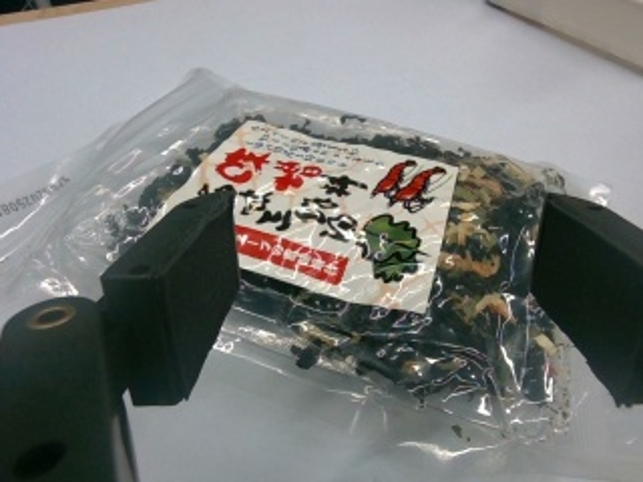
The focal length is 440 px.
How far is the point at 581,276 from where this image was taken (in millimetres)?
87

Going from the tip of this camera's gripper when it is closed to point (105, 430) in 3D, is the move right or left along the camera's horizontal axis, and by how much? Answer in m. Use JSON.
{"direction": "left", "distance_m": 0.039}

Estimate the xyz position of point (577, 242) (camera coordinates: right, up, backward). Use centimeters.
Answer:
(5.4, 0.0, -8.8)

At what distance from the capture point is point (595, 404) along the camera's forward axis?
16.0cm

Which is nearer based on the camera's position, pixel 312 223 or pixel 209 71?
pixel 312 223

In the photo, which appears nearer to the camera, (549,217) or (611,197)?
(549,217)

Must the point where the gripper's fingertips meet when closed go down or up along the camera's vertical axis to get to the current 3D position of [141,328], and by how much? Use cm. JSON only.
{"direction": "down", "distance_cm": 1.9}

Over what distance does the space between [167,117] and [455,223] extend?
18.1 centimetres

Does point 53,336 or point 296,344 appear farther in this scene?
point 296,344

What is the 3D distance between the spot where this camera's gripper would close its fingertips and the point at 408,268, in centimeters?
7.1

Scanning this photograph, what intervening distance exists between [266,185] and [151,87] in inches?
5.91

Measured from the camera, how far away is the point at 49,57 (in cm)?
32.4

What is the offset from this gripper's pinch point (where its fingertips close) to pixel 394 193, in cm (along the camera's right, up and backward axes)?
(2.1, 1.8, -9.9)

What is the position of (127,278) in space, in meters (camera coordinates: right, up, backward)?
(-0.031, -0.006, -0.072)

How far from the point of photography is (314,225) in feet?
0.63

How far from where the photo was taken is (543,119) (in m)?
0.30

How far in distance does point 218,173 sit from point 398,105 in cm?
15.2

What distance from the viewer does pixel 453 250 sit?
0.18 meters

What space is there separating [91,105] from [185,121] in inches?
2.75

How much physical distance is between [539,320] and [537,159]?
0.14 m

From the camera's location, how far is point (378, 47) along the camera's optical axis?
37.0cm

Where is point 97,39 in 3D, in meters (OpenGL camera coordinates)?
(-0.170, 0.154, -0.347)

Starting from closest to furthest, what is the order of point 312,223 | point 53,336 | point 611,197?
point 53,336 → point 312,223 → point 611,197

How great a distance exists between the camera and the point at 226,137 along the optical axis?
0.796 ft

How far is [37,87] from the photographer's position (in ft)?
0.97

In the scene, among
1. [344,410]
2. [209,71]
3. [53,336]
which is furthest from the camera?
[209,71]

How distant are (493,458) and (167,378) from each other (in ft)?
0.38
